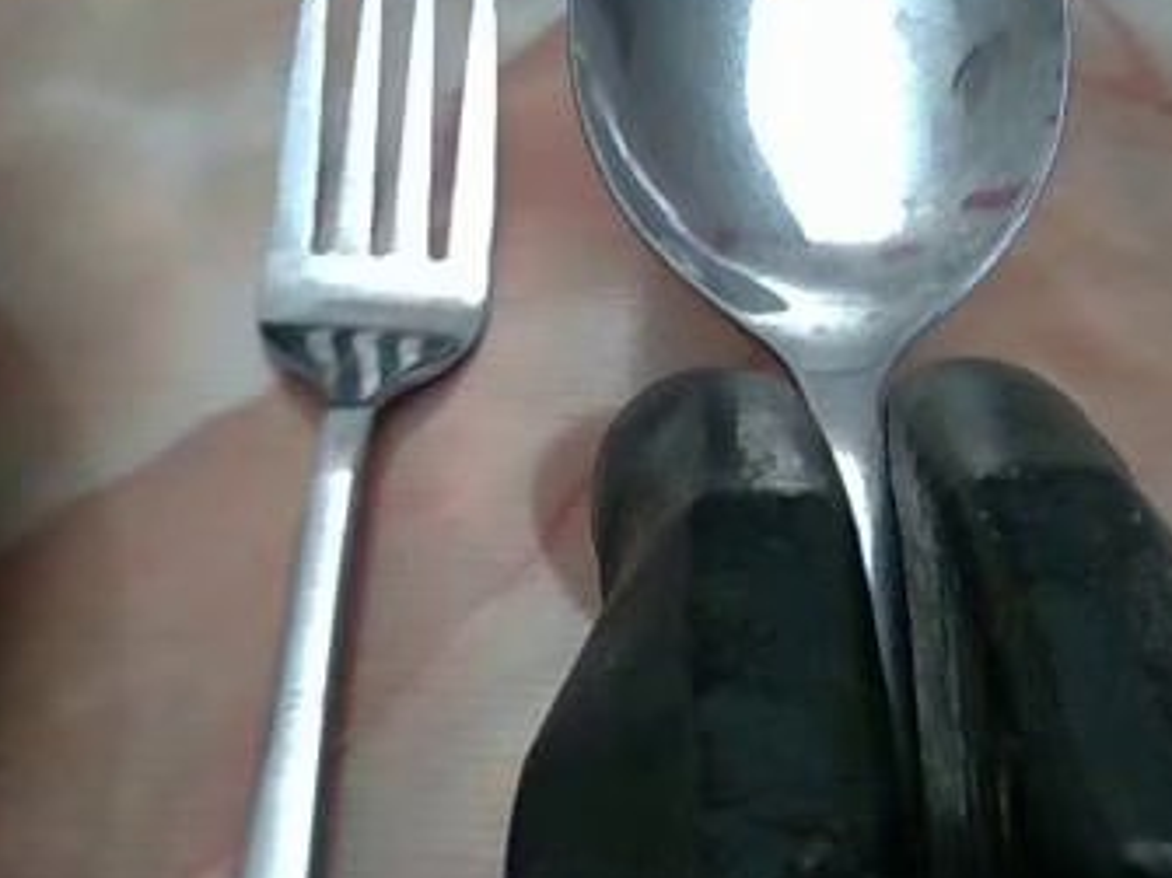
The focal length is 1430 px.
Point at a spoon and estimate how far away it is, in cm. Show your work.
Position in the image: (820, 1)
Edge pixels: (601, 163), (999, 258)
Apparent size = √((999 - 601)² + (258 - 163)²) = 409 px
True size ≈ 3.5 cm
Depth = focal length · true size / apparent size = 1430 · 3.5 / 409 = 12.2 cm
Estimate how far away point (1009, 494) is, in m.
0.075
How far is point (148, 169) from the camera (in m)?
0.155
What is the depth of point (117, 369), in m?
0.139
